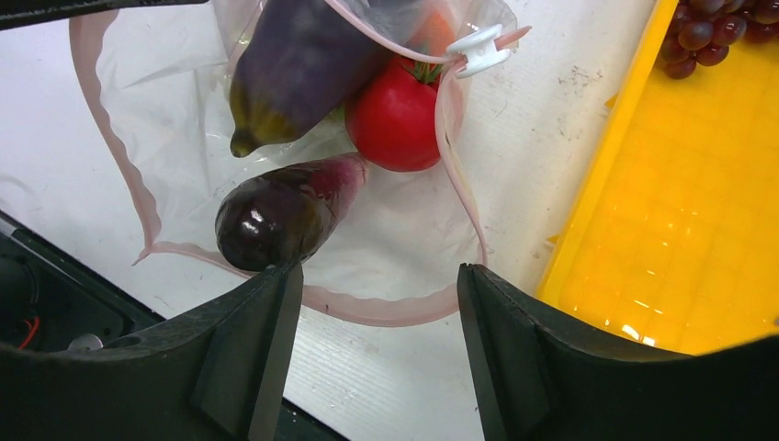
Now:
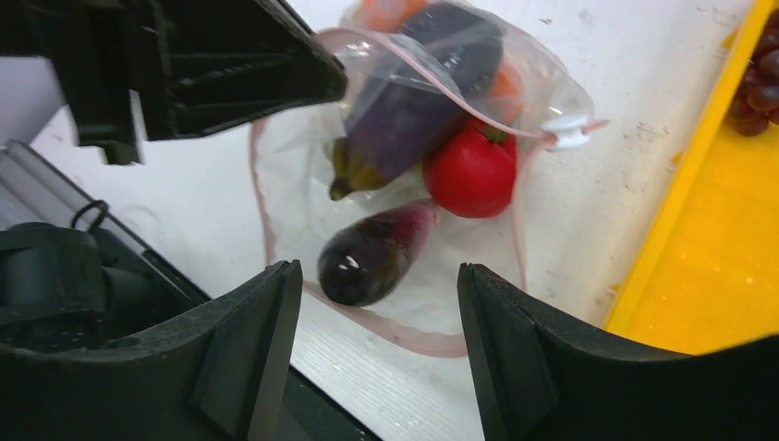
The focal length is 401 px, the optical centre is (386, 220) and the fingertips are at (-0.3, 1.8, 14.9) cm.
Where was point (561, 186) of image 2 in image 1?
[496, 135]
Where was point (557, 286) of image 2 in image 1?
[494, 241]
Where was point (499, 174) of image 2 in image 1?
[430, 119]
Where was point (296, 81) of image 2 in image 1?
out of view
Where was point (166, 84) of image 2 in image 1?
out of view
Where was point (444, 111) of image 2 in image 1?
[360, 43]
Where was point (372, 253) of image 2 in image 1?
[283, 202]
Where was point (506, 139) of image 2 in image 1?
[437, 78]
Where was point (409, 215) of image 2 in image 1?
[332, 165]
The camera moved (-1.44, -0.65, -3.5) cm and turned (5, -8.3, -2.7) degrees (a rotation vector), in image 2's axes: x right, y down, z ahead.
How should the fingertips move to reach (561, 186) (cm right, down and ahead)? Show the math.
Match in image 1: (496, 135)
Lens distortion: small
Corrected for the turn = (496, 135) rotated by (-5, 8.3, 2.7) degrees = (563, 174)
Parallax in y = 174 - 186 = -12 px
Pixels from centre = 174 - 220 = -46 px
Depth = (focal length * move down - pixels from centre * move ahead) / parallax = (401 * (-0.65) - (-46) * (-3.5)) / (-12) = (-260.65 - 161) / (-12) = -421.65 / (-12) = 35.1 cm
Right of the camera = (x - centre x) * depth / focal length = (561 - 386) * 35.1 / 401 = 15.3 cm
Down from the camera = (y - centre y) * depth / focal length = (186 - 220) * 35.1 / 401 = -3.0 cm
Offset = (right, down, depth) - fingertips = (15.3, -3.0, 35.1) - (-0.3, 1.8, 14.9) = (15.6, -4.8, 20.2) cm
Between the fingers? no
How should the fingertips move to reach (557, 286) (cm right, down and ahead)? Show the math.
Match in image 1: (494, 241)
Lens distortion: small
Corrected for the turn = (494, 241) rotated by (-5, 8.3, 2.7) degrees = (559, 285)
Parallax in x = 559 - 557 = 2 px, too small to triangulate
Depth by eye ~ 33.5 cm
Right of the camera = (x - centre x) * depth / focal length = (557 - 386) * 33.5 / 401 = 14.3 cm
Down from the camera = (y - centre y) * depth / focal length = (286 - 220) * 33.5 / 401 = 5.5 cm
Offset = (right, down, depth) - fingertips = (14.3, 5.5, 33.5) - (-0.3, 1.8, 14.9) = (14.6, 3.7, 18.6) cm
Between the fingers? no
